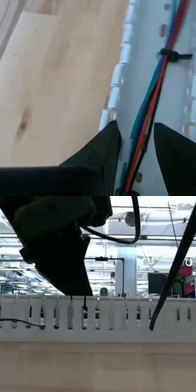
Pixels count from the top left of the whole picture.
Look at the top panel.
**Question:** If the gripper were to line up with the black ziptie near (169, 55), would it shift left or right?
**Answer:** right

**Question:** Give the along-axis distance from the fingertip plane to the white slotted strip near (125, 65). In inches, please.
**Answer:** approx. 1.5 in

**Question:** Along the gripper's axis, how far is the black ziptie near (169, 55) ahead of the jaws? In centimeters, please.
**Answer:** approx. 4.1 cm

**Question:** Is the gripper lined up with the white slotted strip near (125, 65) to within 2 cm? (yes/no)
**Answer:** no

